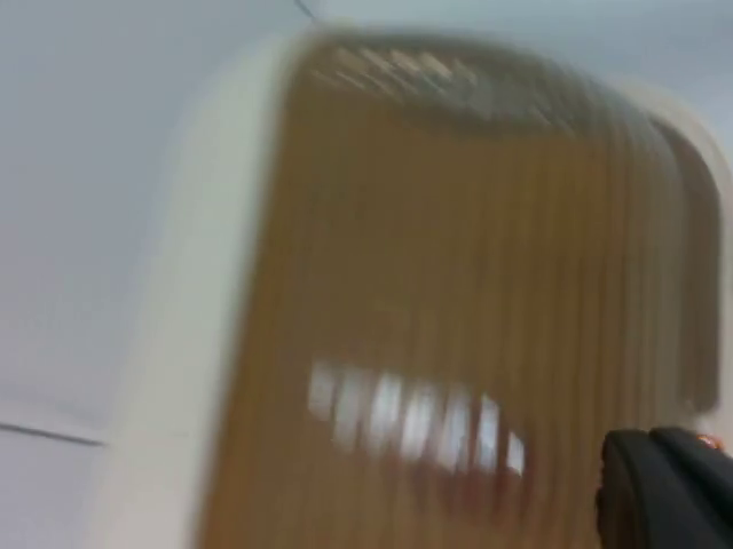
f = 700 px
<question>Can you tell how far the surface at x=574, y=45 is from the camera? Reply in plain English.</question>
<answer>It's roughly 479 mm from the lens.</answer>
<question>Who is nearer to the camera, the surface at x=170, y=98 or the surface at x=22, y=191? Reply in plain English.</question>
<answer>The surface at x=22, y=191.</answer>
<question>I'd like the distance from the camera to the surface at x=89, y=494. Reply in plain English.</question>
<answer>It's roughly 505 mm from the lens.</answer>
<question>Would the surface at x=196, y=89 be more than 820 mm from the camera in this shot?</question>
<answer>nope</answer>
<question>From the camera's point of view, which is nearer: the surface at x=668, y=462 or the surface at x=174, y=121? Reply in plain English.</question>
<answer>The surface at x=668, y=462 is closest.</answer>
